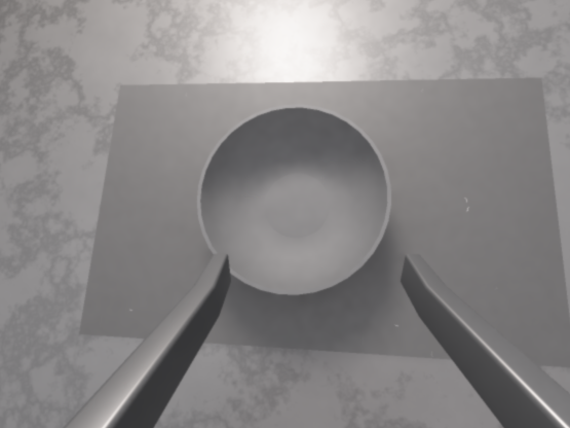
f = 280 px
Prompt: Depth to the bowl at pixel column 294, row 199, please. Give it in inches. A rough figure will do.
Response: roughly 11 in

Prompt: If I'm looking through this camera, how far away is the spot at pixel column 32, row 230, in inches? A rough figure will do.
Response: roughly 12 in

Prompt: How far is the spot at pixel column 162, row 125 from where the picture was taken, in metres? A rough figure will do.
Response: roughly 0.31 m

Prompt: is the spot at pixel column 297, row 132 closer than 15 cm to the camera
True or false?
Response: false

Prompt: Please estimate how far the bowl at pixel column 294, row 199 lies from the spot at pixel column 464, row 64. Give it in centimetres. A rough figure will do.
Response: roughly 22 cm

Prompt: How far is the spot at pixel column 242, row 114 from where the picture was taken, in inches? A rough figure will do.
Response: roughly 12 in

